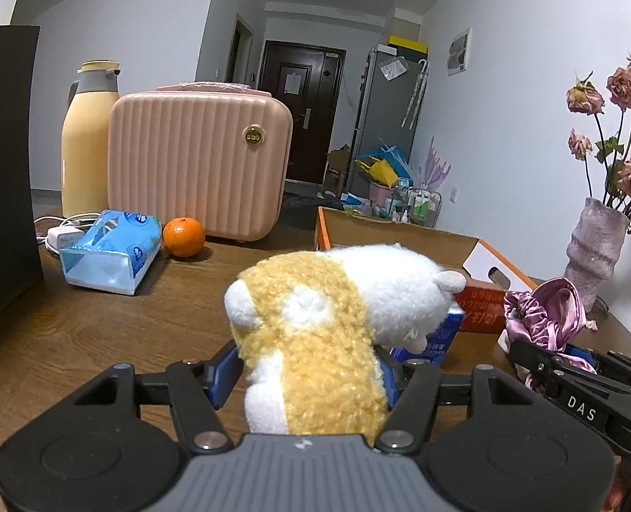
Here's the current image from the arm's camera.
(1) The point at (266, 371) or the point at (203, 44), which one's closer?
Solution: The point at (266, 371)
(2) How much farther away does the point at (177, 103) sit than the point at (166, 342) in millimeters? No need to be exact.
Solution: About 128 mm
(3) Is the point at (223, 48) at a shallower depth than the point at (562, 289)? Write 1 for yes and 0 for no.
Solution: 0
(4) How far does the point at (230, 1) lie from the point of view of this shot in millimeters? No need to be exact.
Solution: About 2315 mm
